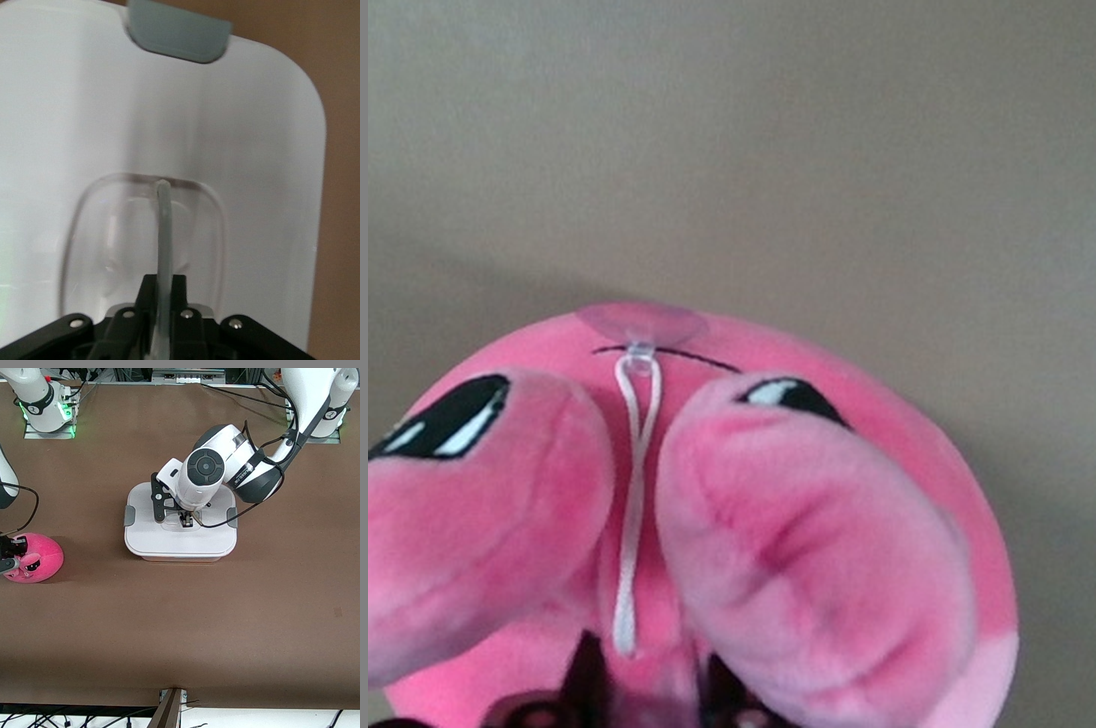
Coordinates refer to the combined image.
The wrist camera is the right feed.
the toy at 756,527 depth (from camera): 12.3 centimeters
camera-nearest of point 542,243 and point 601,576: Point 601,576
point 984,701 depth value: 22.2 centimeters
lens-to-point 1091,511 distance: 28.4 centimeters
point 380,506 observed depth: 12.2 centimeters
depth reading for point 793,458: 12.9 centimeters
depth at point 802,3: 25.9 centimeters
